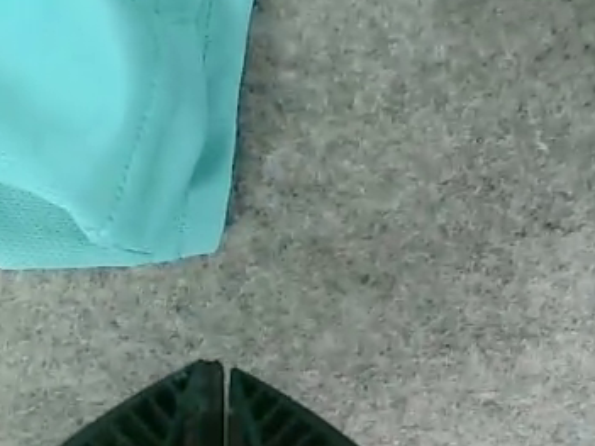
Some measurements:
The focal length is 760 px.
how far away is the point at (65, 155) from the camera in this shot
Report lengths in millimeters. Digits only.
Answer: 192
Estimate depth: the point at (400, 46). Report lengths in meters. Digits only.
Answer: 0.207
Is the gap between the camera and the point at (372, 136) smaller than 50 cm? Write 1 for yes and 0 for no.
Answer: 1
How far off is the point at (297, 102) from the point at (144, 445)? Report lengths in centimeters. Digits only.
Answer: 12.2
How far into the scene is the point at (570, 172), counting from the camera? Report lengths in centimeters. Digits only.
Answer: 22.0
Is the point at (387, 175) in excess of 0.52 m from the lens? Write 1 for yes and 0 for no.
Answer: 0
